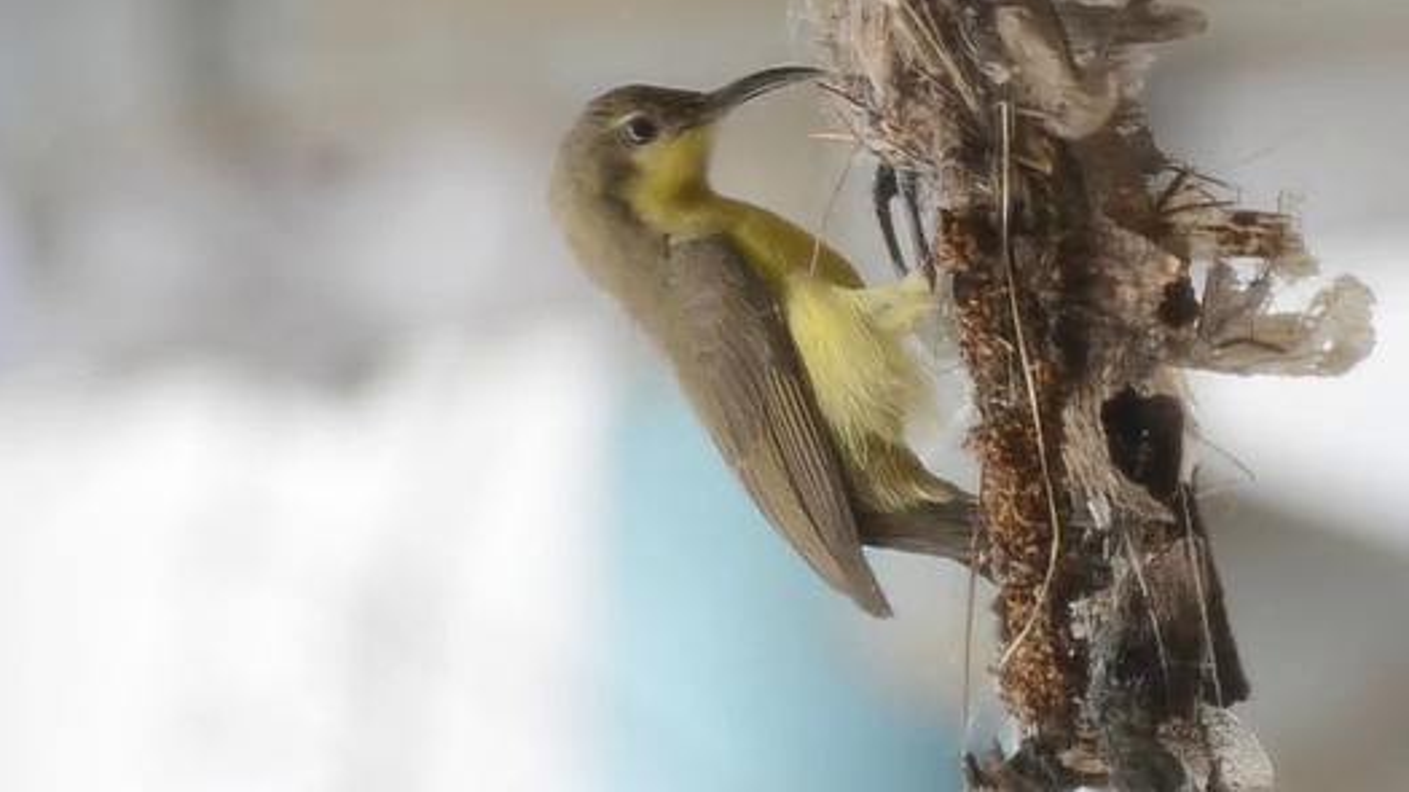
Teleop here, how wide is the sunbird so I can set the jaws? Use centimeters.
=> 3.4
